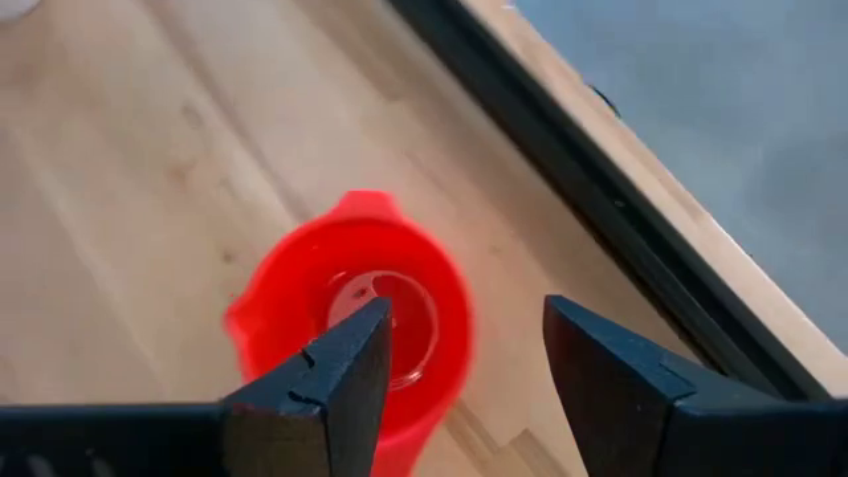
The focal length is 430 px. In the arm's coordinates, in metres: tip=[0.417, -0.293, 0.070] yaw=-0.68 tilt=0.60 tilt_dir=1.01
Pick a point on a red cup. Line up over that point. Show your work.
Red cup: pixel (424, 265)
Where the gripper would land: (472, 317)
Gap right in the picture ≈ -0.016 m
Gap up in the picture ≈ 0.018 m
Picture right, in the arm's axes = (cos(yaw), sin(yaw)) = (cos(-0.68), sin(-0.68)) = (0.778, -0.629)
Picture up, in the arm's axes = (-sin(yaw), cos(yaw)) = (0.629, 0.778)
Move = gap right · picture right + gap up · picture up = -0.016 · (0.778, -0.629) + 0.018 · (0.629, 0.778) = (-0.001, 0.024) m
Goal = tip + move = (0.417, -0.293) + (-0.001, 0.024) = (0.416, -0.269) m
Length of the move = √((-0.001)² + 0.024²) = 0.024 m
Lined up before moving (within 0.02 m)? 0.024 ≥ 0.02, so no
